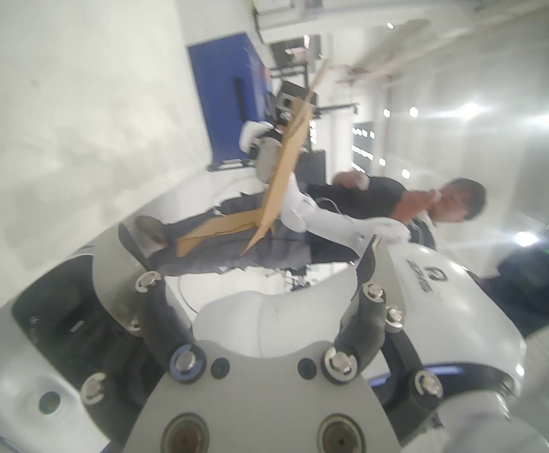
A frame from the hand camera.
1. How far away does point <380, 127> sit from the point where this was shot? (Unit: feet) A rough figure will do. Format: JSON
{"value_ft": 22}
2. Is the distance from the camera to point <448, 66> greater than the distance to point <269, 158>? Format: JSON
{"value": true}
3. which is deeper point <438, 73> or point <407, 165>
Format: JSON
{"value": "point <407, 165>"}
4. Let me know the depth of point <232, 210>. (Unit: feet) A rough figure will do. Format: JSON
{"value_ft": 4}
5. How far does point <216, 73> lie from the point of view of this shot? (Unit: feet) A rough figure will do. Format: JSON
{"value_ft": 2}
